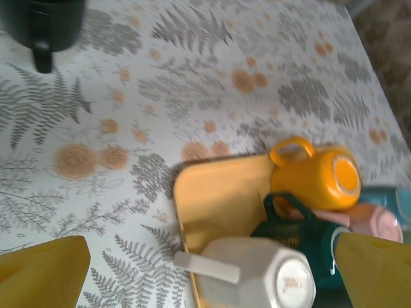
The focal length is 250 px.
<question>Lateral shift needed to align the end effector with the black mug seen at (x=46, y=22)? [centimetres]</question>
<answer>14.2cm left.</answer>
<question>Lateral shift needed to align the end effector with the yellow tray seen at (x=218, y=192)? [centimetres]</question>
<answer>1.2cm right.</answer>
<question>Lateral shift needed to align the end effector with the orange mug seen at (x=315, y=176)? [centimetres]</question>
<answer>13.2cm right.</answer>
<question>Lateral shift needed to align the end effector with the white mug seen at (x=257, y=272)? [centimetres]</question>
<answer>4.0cm right.</answer>
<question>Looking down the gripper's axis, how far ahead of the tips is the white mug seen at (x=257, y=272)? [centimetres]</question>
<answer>7.7cm.</answer>
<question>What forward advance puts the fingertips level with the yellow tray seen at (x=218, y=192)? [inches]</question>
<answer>8.3in.</answer>
